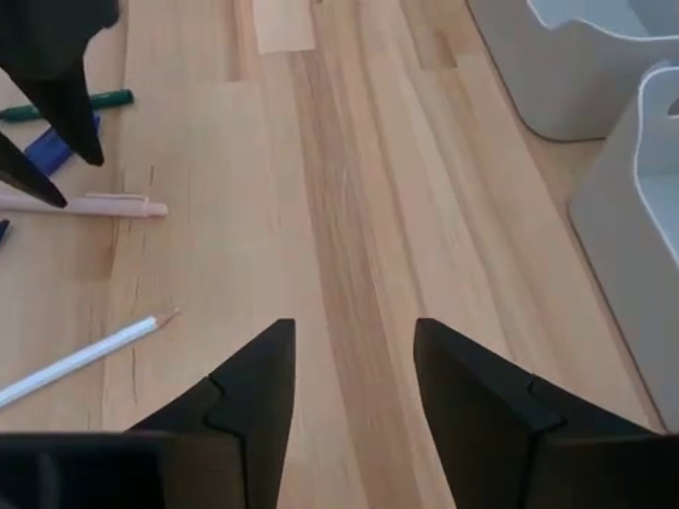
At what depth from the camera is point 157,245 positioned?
249 millimetres

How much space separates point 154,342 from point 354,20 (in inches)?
10.74

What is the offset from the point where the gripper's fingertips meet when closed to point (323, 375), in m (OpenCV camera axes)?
(-0.014, 0.040, 0.113)

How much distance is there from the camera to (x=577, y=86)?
0.844 ft

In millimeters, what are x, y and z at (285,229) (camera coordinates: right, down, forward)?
(-31, -14, 259)

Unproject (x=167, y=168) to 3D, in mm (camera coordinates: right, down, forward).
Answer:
(-105, -52, 273)

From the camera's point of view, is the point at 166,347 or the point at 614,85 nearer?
the point at 166,347

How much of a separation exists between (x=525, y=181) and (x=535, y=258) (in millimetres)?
53

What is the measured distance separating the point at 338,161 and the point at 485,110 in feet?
0.36

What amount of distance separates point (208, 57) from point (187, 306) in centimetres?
18.9

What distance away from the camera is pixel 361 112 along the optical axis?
30.3cm

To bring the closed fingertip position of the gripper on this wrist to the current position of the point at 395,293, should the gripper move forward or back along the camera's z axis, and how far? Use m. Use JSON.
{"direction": "forward", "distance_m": 0.136}

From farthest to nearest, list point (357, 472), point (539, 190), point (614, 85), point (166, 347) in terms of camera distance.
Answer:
1. point (539, 190)
2. point (614, 85)
3. point (166, 347)
4. point (357, 472)

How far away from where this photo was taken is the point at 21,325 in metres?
0.22

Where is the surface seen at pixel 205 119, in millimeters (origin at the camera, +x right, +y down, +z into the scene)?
(-87, -88, 294)

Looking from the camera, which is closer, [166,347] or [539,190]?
[166,347]

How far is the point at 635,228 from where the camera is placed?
0.22 metres

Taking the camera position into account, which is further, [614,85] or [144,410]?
[614,85]

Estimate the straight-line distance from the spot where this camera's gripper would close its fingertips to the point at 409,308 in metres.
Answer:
0.14

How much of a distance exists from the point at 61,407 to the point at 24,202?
124mm

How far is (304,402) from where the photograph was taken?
8.50 inches

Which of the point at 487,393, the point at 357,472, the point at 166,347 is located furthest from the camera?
the point at 166,347

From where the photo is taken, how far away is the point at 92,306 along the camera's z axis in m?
0.23

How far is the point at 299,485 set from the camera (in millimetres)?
199

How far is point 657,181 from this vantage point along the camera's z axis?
0.933ft

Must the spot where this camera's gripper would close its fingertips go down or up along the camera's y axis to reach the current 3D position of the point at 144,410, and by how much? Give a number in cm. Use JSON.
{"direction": "down", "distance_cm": 5.4}

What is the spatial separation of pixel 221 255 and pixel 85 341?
8.0cm
